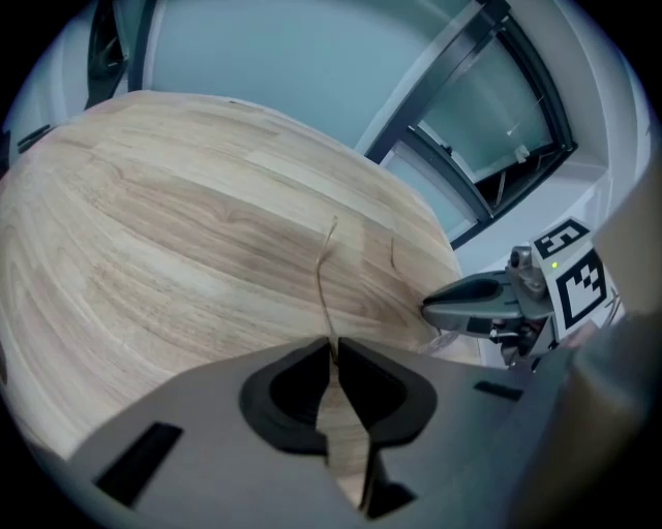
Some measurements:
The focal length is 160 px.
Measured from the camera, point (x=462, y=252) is 91.2 centimeters away.
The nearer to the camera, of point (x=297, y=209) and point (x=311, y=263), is point (x=311, y=263).
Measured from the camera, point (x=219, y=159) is 15.2 centimeters away.
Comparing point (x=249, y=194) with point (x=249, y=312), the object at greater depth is point (x=249, y=194).
